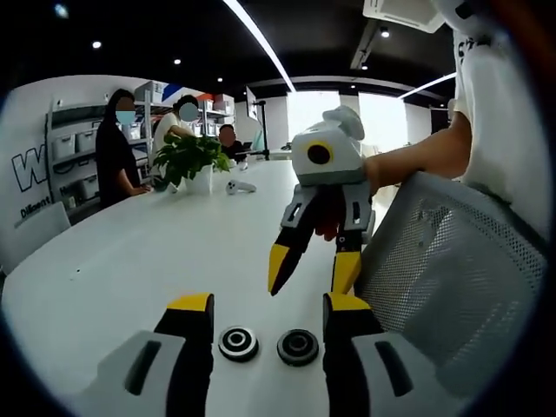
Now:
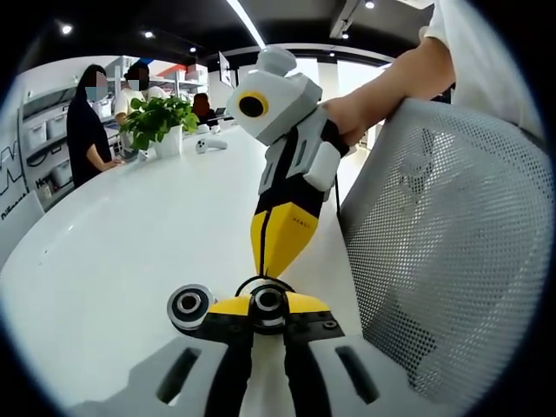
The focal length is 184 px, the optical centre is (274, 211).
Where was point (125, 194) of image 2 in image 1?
[160, 229]
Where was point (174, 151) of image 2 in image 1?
[204, 188]
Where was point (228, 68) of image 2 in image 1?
[254, 102]
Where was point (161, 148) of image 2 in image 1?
[192, 185]
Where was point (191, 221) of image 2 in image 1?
[230, 268]
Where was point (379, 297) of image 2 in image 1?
hidden
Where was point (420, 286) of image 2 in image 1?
[410, 331]
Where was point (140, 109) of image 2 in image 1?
[172, 144]
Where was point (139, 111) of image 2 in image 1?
[172, 146]
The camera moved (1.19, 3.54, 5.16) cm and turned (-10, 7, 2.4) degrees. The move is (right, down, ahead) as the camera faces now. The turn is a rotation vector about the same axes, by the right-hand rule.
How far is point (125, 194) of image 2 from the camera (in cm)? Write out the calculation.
Same point in image 1: (160, 229)
Lens distortion: too large to triangulate
Depth by eye ≈ 36.6 cm
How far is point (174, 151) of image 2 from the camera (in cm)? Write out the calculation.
Same point in image 1: (204, 188)
Lens distortion: too large to triangulate
Depth by eye ≈ 68.3 cm
